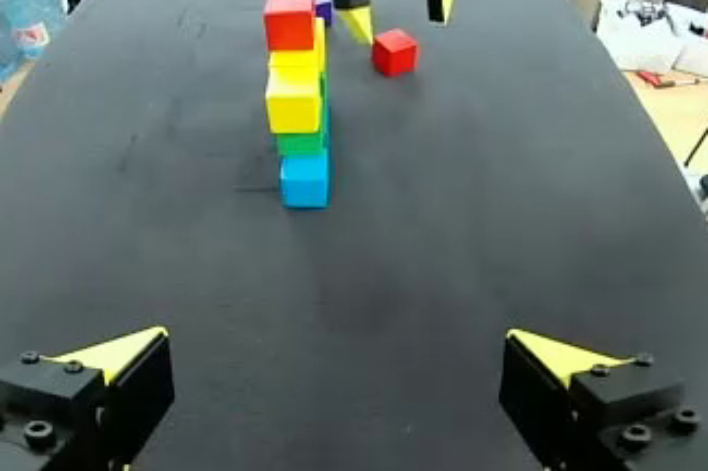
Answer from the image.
### Do you think the yellow cube at [293, 88] is too wide for the gripper fingers if they open to 2 cm?
Yes

### If the small red cube at [393, 49] marks the destination, how far should the yellow cube at [293, 88] travel left/right, up/down and forward/back as the camera sees it?
7.9 cm right, 6.1 cm up, 13.2 cm forward

